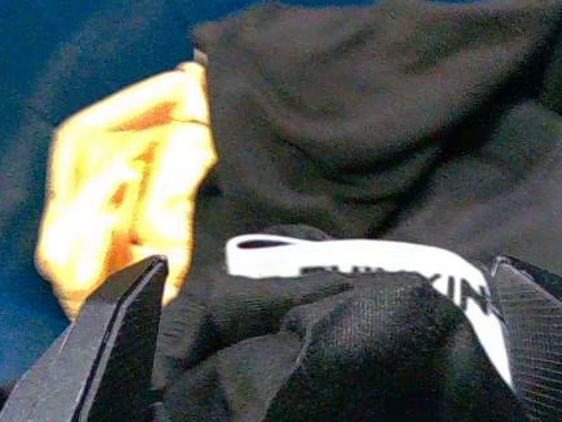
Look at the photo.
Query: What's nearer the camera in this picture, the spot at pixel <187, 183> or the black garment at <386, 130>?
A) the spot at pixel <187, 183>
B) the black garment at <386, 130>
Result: B) the black garment at <386, 130>
